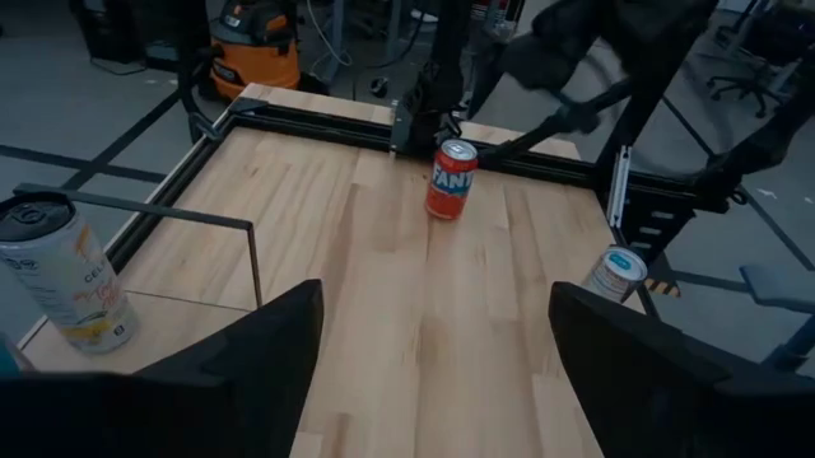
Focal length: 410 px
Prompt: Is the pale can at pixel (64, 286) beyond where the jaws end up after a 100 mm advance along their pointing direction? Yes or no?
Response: Yes

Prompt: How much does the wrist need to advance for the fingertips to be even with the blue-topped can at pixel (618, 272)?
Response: About 32.6 cm

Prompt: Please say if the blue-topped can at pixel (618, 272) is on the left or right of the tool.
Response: Right

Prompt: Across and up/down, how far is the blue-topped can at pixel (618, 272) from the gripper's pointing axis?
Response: Right by 22.4 cm, down by 14.6 cm

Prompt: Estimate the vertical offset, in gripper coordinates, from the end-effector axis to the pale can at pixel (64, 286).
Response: Down by 9.5 cm

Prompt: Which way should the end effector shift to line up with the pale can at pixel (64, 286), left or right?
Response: Left

